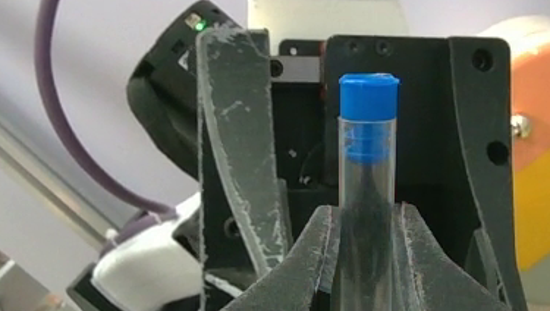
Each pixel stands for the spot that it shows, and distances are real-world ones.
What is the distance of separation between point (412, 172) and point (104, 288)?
36.7cm

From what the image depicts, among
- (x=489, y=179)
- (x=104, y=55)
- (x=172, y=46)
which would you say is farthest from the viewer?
(x=104, y=55)

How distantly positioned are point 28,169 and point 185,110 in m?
0.496

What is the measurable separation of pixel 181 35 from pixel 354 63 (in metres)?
0.102

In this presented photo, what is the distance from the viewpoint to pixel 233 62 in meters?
0.195

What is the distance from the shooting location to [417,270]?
0.099m

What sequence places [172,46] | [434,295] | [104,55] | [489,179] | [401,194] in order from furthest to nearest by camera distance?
[104,55]
[172,46]
[401,194]
[489,179]
[434,295]

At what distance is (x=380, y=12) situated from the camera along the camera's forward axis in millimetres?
225

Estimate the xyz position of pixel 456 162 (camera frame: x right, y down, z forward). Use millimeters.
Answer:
(56, 2, 189)

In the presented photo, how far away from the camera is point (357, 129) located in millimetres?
140

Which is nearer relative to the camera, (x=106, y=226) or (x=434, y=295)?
(x=434, y=295)

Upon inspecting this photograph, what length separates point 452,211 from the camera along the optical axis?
7.30 inches

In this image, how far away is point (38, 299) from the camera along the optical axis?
1.220 metres

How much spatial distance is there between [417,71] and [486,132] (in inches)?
1.27

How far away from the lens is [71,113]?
740 millimetres

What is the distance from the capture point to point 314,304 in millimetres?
88

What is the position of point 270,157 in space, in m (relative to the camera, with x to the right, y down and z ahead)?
(-0.001, 0.001, 0.182)

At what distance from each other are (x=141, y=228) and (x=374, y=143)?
386 millimetres

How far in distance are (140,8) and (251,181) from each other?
54.3 cm

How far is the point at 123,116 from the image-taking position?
730 millimetres

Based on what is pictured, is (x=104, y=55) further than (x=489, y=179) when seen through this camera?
Yes

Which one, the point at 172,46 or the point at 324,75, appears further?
the point at 172,46

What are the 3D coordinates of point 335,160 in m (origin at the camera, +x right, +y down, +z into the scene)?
(0.020, 0.002, 0.210)
